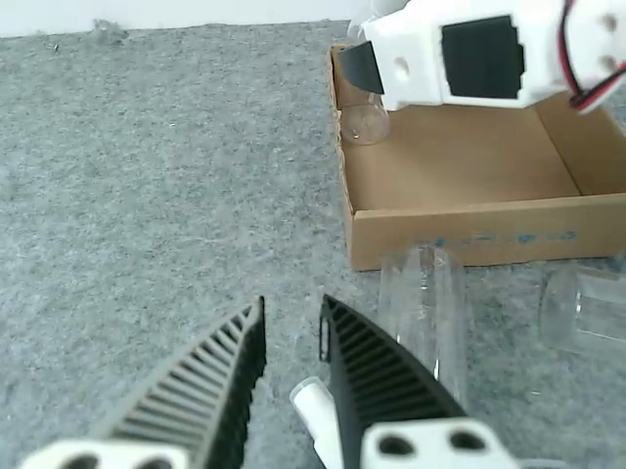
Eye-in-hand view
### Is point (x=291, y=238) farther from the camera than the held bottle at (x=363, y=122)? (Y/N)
N

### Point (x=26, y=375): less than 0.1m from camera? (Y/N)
N

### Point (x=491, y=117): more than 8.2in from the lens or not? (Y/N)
Y

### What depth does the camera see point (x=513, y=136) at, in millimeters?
Looks like 316mm.

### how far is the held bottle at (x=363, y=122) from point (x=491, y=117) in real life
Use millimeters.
It's about 95mm.

